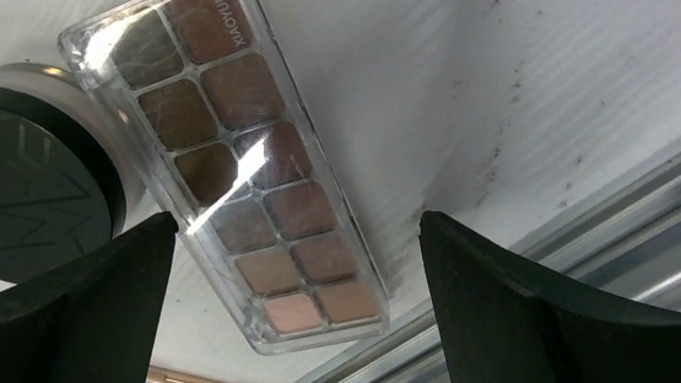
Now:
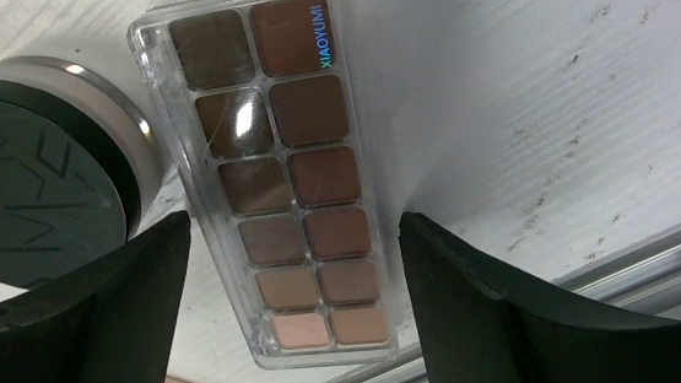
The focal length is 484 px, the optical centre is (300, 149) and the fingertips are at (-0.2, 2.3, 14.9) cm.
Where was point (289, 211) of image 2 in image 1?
[250, 194]
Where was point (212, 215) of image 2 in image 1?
[179, 205]
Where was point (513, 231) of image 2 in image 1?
[476, 186]
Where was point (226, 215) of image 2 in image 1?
[192, 204]
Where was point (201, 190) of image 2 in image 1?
[164, 183]
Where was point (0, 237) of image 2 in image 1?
out of view
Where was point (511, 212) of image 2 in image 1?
[469, 167]
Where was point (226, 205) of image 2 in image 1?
[189, 194]
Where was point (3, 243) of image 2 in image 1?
[0, 242]
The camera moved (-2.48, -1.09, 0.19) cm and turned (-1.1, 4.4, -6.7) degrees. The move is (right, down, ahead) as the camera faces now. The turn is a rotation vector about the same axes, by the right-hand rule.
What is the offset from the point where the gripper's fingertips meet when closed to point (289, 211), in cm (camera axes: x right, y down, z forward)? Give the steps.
In image 1: (250, 194)
Lens distortion: small
Without the rotation = (250, 194) rotated by (1.1, -4.4, 6.7) degrees = (208, 177)
Shift in x = 208 − 289 = -81 px
Pixels from centre = 208 − 300 = -92 px
Depth = (focal length × move right − pixels from centre × move ahead) ÷ shift = (484 × (-2.48) − (-92) × 0.19) ÷ (-81) = (-1200.32 − (-17.48)) ÷ (-81) = -1182.84 ÷ (-81) = 14.6 cm
Right of the camera = (x − centre x) × depth ÷ focal length = (289 − 300) × 14.6 ÷ 484 = -0.3 cm
Down from the camera = (y − centre y) × depth ÷ focal length = (211 − 149) × 14.6 ÷ 484 = 1.9 cm
From the fingertips = (right, down, depth) − fingertips = (-0.3, 1.9, 14.6) − (-0.2, 2.3, 14.9) = (-0.1, -0.4, -0.3) cm
Between the fingers? yes
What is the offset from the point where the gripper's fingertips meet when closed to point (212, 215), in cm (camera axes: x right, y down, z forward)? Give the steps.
In image 1: (179, 205)
Lens distortion: small
Without the rotation = (179, 205) rotated by (1.1, -4.4, 6.7) degrees = (134, 180)
Shift in x = 134 − 212 = -78 px
Pixels from centre = 134 − 300 = -166 px
Depth = (focal length × move right − pixels from centre × move ahead) ÷ shift = (484 × (-2.48) − (-166) × 0.19) ÷ (-78) = (-1200.32 − (-31.54)) ÷ (-78) = -1168.78 ÷ (-78) = 15.0 cm
Right of the camera = (x − centre x) × depth ÷ focal length = (212 − 300) × 15.0 ÷ 484 = -2.7 cm
Down from the camera = (y − centre y) × depth ÷ focal length = (215 − 149) × 15.0 ÷ 484 = 2.0 cm
From the fingertips = (right, down, depth) − fingertips = (-2.7, 2.0, 15.0) − (-0.2, 2.3, 14.9) = (-2.5, -0.3, 0.1) cm
Between the fingers? maybe
